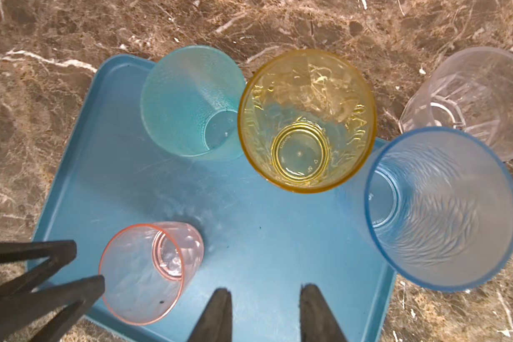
**Question:** What is the current distance between the fingertips and the tray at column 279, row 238? Measure in inches.
**Answer:** 8.1 inches

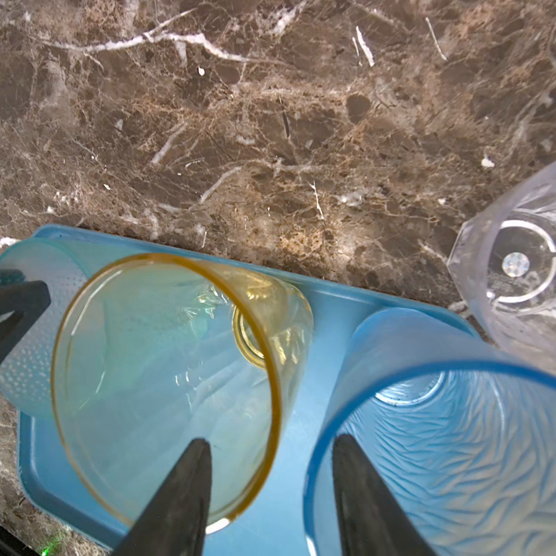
**Question:** What is the current distance between the fingertips and the tray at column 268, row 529? Measure in inches.
**Answer:** 8.1 inches

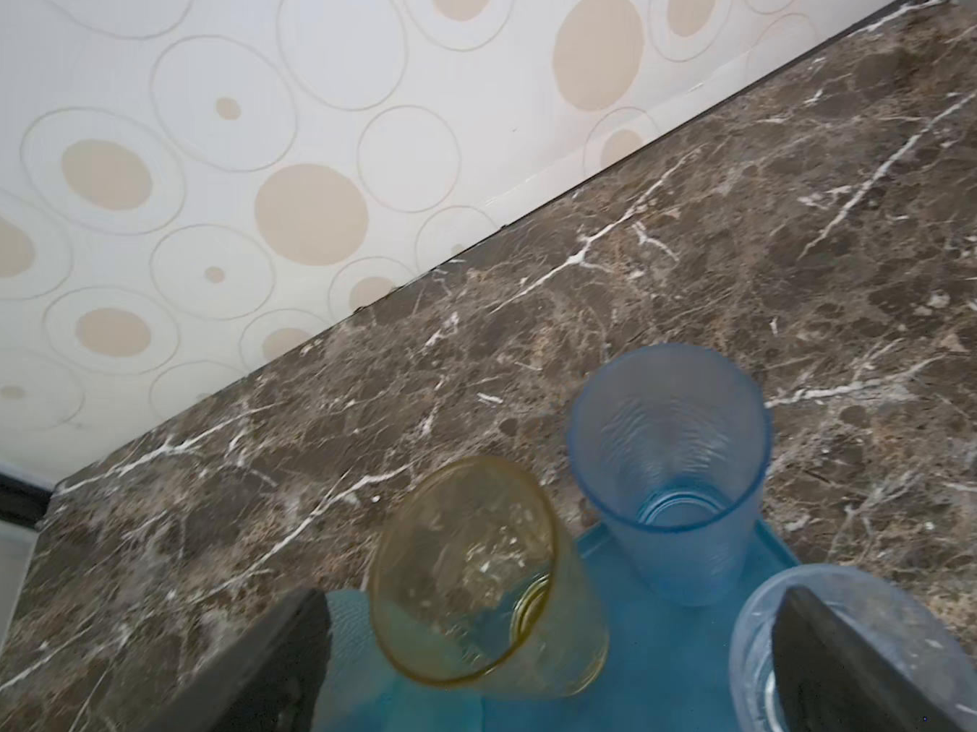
**Question:** What is the current distance between the fingertips and the blue tumbler at column 638, row 402? Measure in inches.
**Answer:** 6.0 inches

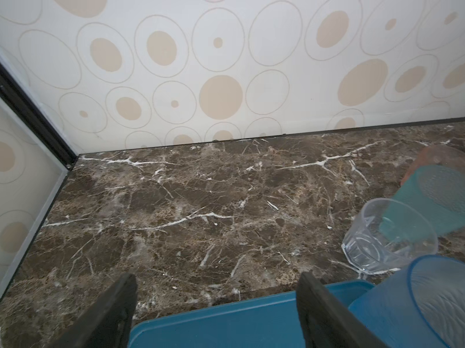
**Question:** What is the current distance between the fingertips and the teal-blue tray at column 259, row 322? Measure in inches.
**Answer:** 9.4 inches

